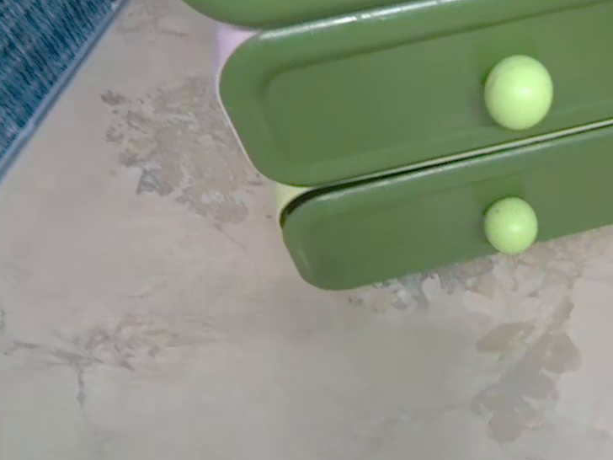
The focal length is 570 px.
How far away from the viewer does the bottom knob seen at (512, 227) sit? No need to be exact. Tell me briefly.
About 0.24 meters from the camera.

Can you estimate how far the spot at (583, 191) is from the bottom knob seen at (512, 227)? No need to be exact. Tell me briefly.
My estimate is 0.04 meters.

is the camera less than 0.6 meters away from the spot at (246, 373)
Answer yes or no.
yes

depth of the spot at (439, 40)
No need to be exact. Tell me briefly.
Roughly 0.18 meters.

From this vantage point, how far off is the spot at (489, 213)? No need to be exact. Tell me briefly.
Close to 0.25 meters.

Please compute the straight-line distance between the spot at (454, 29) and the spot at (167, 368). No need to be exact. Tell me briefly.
0.21 meters

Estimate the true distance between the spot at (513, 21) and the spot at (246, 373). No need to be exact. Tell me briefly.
About 0.19 meters apart.

